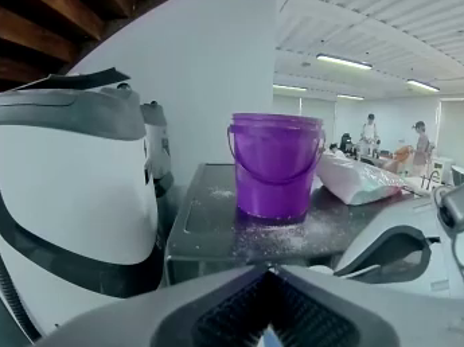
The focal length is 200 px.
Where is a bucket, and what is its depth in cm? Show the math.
Location: (275, 166)
Opposite edges: (235, 165), (313, 171)
Span in pixels = √((313 − 235)² + (171 − 165)²) = 78 px
Physical span ≈ 12.6 cm
Distance from the camera = focal length × physical span / span in pixels = 200 × 12.6 / 78 = 32.3 cm
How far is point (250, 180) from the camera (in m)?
0.319
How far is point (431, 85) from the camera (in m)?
3.750
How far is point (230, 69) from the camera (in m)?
1.485
